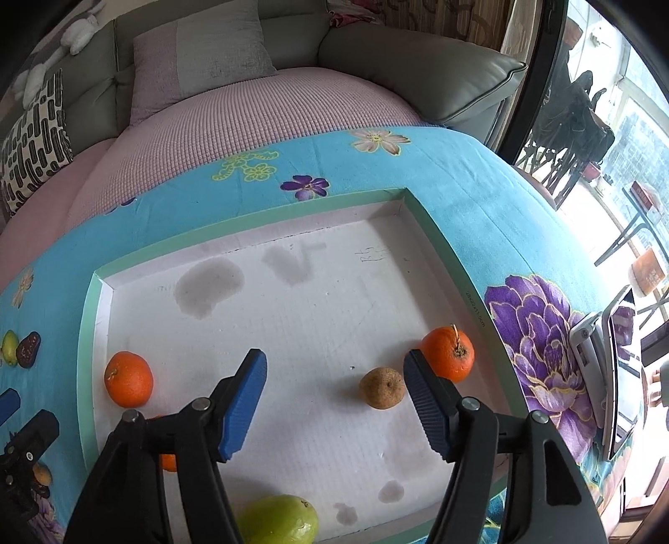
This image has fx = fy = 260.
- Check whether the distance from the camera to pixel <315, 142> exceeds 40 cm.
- no
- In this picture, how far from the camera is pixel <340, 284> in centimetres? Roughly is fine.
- approx. 19 cm
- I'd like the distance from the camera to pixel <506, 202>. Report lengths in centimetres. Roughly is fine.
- approx. 24 cm
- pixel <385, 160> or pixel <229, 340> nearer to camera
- pixel <229, 340>
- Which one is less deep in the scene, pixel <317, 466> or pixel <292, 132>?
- pixel <317, 466>
